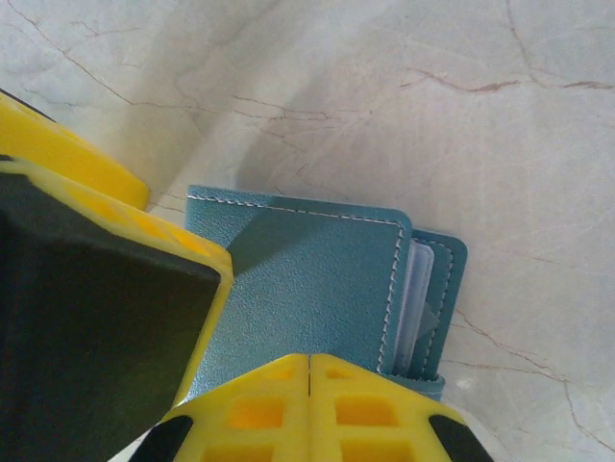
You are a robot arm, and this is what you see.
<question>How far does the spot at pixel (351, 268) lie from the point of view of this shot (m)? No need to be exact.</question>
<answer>The spot at pixel (351, 268) sits about 0.10 meters away.</answer>
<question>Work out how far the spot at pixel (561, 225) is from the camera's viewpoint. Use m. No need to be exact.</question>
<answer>It's 0.11 meters away.</answer>
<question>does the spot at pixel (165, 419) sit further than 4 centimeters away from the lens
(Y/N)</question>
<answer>Y</answer>
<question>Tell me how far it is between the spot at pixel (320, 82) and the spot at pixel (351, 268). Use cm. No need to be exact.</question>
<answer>The distance is about 6 centimeters.</answer>
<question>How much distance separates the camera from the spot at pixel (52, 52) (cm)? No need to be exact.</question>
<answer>About 13 centimeters from the camera.</answer>
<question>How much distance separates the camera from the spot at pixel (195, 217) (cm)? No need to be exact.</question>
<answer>The camera is 11 centimeters from the spot at pixel (195, 217).</answer>
